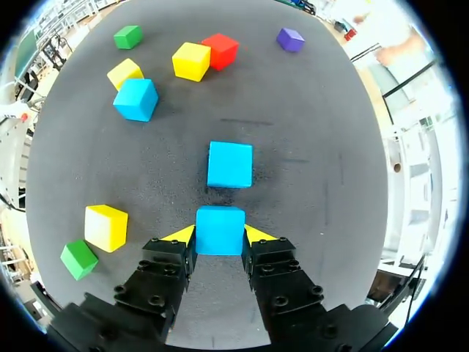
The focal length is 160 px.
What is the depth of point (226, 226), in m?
0.09
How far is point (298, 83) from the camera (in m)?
0.16
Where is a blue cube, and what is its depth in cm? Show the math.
Location: (220, 229)
Endpoints: (195, 230), (244, 231)
Size in the image = √((244 − 195)² + (231 − 230)²) = 49 px
True size ≈ 2.9 cm
Distance from the camera = focal length × true size / size in the image = 160 × 2.9 / 49 = 9.5 cm
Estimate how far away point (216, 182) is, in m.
0.10
